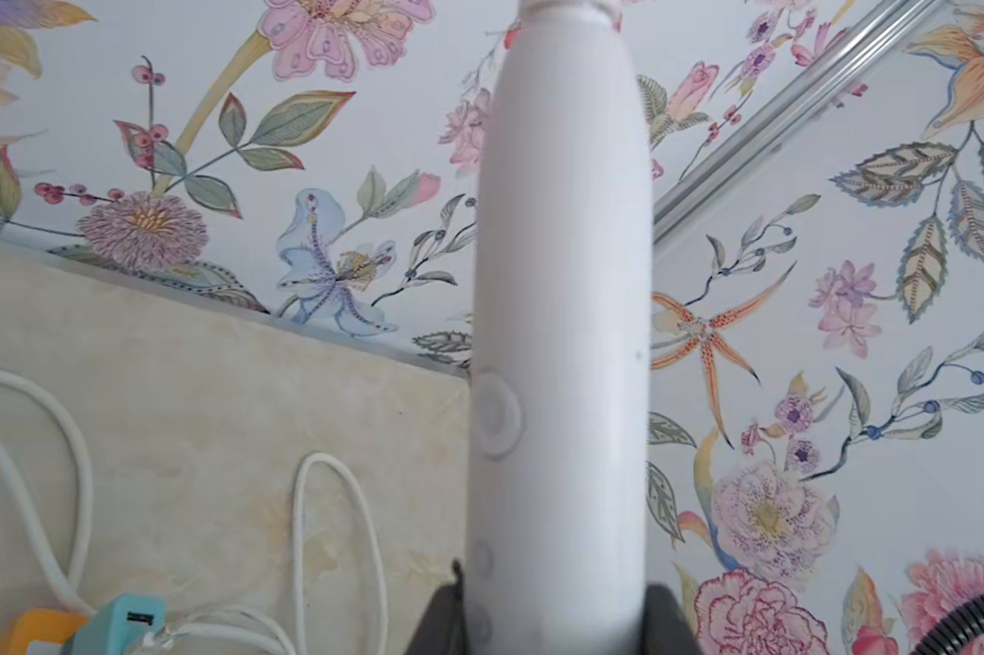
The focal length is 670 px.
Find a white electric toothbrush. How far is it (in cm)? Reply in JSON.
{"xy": [562, 296], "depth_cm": 7.7}
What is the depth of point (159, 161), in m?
0.509
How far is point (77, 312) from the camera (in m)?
0.484
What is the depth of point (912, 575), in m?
0.609
